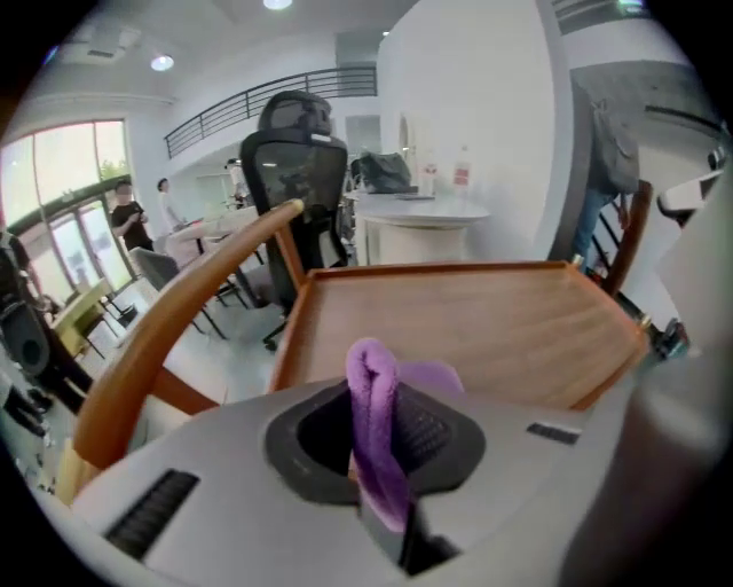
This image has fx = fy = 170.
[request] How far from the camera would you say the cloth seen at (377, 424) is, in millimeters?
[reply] 84
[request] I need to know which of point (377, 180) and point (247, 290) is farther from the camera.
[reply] point (377, 180)
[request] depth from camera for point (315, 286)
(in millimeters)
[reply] 287
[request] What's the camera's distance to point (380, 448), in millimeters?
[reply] 81
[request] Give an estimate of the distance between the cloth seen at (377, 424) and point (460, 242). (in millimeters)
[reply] 517
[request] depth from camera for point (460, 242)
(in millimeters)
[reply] 463
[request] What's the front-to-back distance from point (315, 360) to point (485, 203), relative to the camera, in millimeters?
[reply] 444
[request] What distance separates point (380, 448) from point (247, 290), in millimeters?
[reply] 777
